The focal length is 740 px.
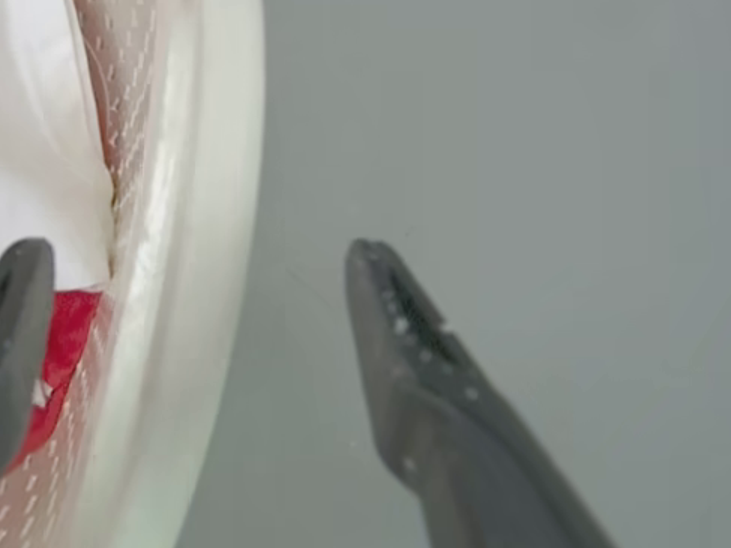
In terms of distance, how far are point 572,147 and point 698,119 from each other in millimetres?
64

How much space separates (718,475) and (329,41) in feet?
0.802

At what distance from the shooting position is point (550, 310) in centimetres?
34.1

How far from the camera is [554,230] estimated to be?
1.135 ft

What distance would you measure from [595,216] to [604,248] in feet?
0.046

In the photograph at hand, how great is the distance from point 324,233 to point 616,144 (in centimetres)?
13.9

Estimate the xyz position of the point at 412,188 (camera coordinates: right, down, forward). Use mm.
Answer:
(19, -37, 331)

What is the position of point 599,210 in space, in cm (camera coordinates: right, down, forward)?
(9.8, -2.8, 35.3)

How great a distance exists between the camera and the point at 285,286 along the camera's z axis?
311 millimetres

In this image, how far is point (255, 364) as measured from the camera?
11.94 inches

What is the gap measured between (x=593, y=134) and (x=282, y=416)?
186mm

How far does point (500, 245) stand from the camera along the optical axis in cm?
33.8

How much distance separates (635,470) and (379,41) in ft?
0.688

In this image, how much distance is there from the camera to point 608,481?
340mm

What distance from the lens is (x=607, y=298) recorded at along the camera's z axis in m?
0.349

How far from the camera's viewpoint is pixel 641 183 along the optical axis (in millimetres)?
361

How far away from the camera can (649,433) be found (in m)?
0.347

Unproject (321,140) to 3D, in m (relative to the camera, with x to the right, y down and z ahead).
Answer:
(-0.019, -0.057, 0.319)
